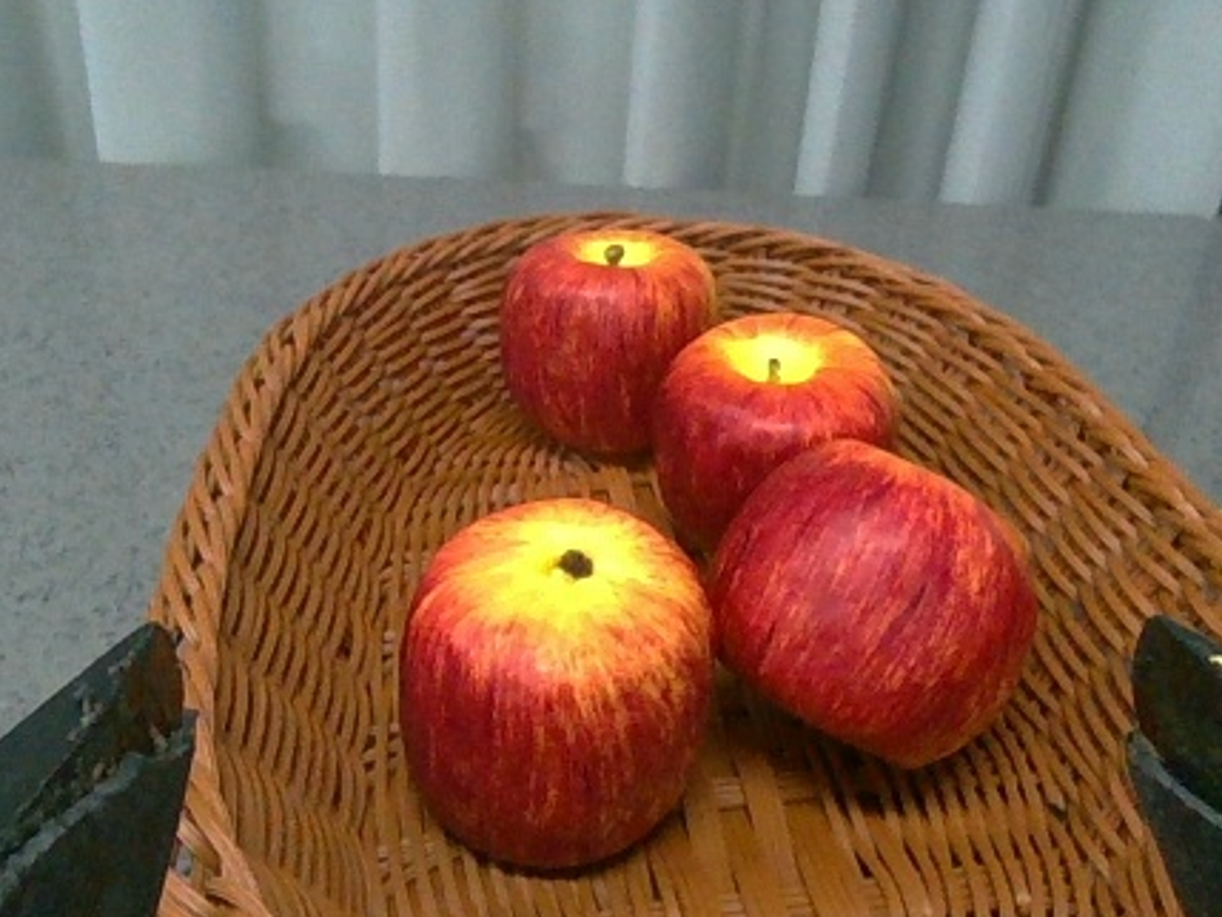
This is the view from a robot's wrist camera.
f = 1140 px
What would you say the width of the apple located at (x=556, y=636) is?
6.3 cm
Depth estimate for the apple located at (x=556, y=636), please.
22.0 cm
